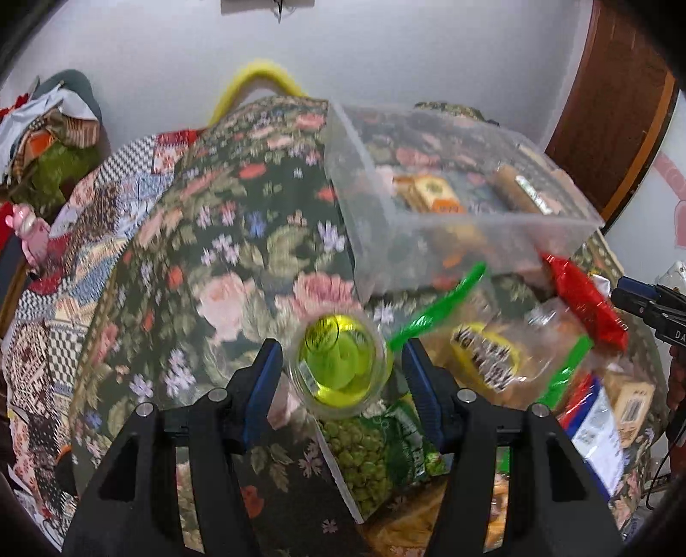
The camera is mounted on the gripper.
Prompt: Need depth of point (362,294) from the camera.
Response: Depth: 0.171 m.

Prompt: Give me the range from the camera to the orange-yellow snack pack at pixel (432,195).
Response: About 0.204 m.

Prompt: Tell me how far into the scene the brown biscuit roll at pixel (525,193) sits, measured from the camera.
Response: The brown biscuit roll at pixel (525,193) sits about 0.224 m away.

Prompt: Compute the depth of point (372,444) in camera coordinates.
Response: Close to 0.107 m.

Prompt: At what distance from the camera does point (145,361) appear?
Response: Approximately 0.164 m.

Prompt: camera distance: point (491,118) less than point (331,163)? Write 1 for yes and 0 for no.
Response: 0

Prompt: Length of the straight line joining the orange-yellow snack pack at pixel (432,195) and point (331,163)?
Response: It comes to 0.092 m.

